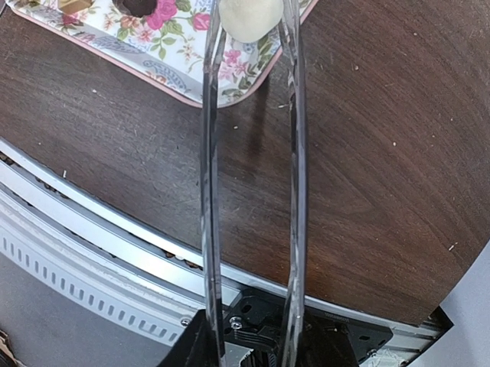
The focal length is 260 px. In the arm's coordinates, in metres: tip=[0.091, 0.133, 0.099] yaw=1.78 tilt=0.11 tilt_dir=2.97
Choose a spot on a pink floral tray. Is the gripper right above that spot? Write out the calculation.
Pink floral tray: pixel (158, 47)
Going straight down, the gripper lands at: (246, 218)
Offset right in the image: about -0.050 m
Offset up in the image: about 0.116 m
Image right, in the arm's axes = (cos(yaw), sin(yaw)) = (cos(1.78), sin(1.78)) = (-0.208, 0.978)
Image up, in the arm's axes = (-sin(yaw), cos(yaw)) = (-0.978, -0.208)
Move = offset right * image right + offset up * image up = -0.050 * (-0.208, 0.978) + 0.116 * (-0.978, -0.208) = (-0.103, -0.073) m
New position = tip + move = (0.091, 0.133) + (-0.103, -0.073) = (-0.012, 0.060) m
Length of the move = sqrt((-0.103)^2 + (-0.073)^2) = 0.126 m
Lined up (within 0.02 m)? 0.126 >= 0.02, so no
